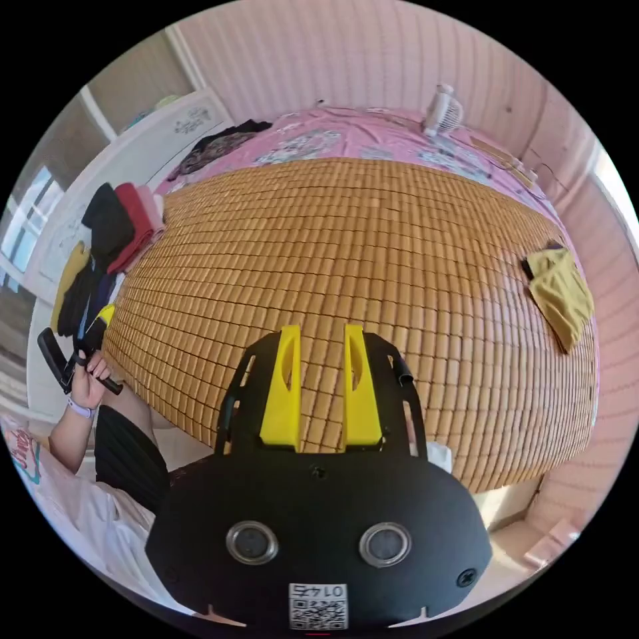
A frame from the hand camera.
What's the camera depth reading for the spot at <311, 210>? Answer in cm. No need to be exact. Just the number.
40
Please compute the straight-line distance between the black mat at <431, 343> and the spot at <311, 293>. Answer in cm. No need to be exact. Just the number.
Black mat not found
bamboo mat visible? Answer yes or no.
Yes
